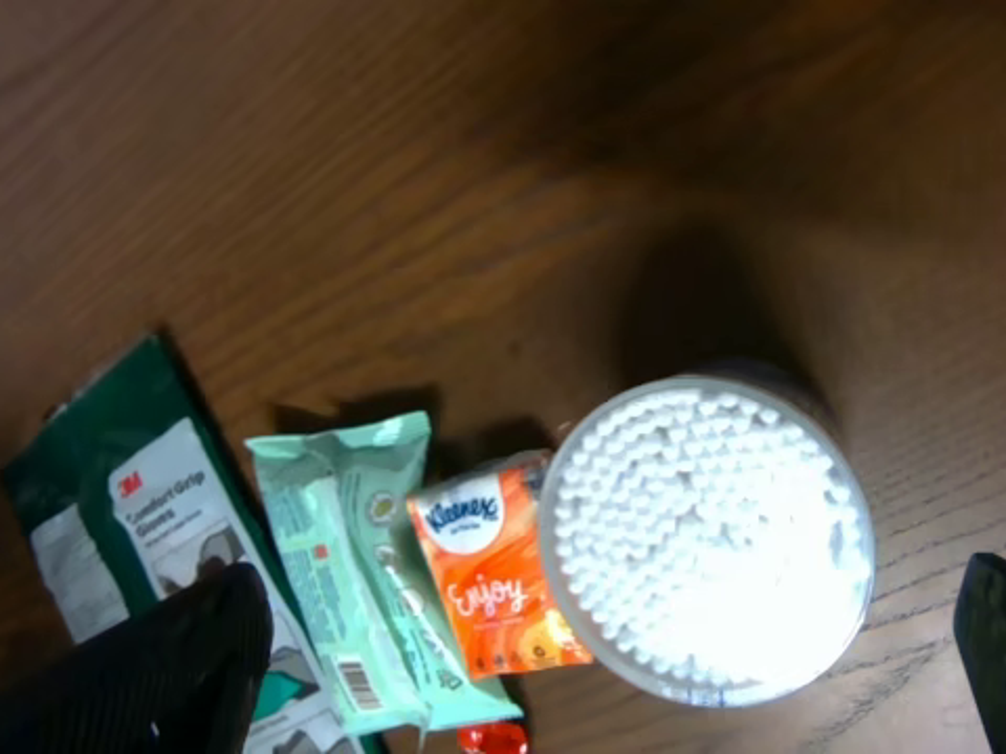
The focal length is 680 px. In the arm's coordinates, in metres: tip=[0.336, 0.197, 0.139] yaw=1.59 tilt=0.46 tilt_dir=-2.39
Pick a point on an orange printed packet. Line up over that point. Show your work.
Orange printed packet: pixel (474, 514)
Spot straight below the gripper: (682, 514)
Error right in the image: about -0.088 m
Error up in the image: about -0.027 m
Image right, in the arm's axes = (cos(yaw), sin(yaw)) = (cos(1.59), sin(1.59)) = (-0.019, 1.000)
Image up, in the arm's axes = (-sin(yaw), cos(yaw)) = (-1.000, -0.019)
Move = error right * image right + error up * image up = -0.088 * (-0.019, 1.000) + (-0.027) * (-1.000, -0.019) = (0.029, -0.087) m
Goal = tip + move = (0.336, 0.197) + (0.029, -0.087) = (0.365, 0.110) m
Length of the move = sqrt(0.029^2 + (-0.087)^2) = 0.092 m
Lined up already (within 0.02 m)? 0.092 >= 0.02, so no
